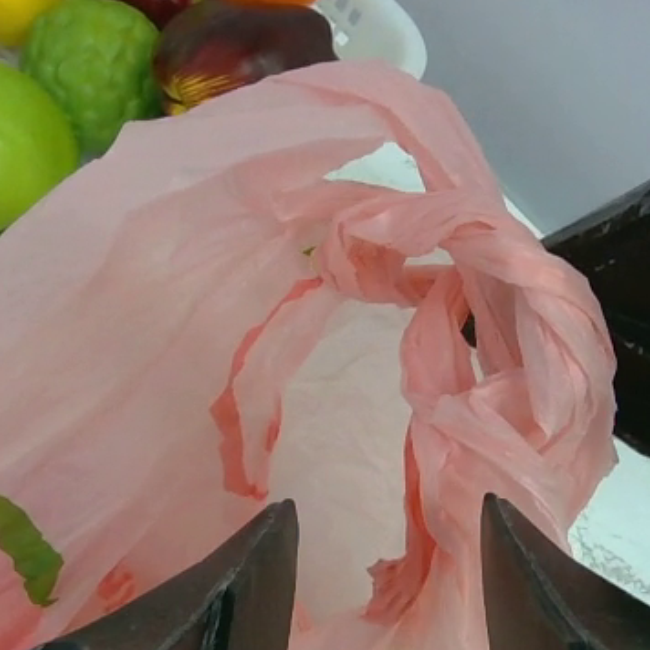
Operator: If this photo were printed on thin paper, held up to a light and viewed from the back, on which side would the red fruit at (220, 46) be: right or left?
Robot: right
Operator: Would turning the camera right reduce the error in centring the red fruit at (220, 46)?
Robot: no
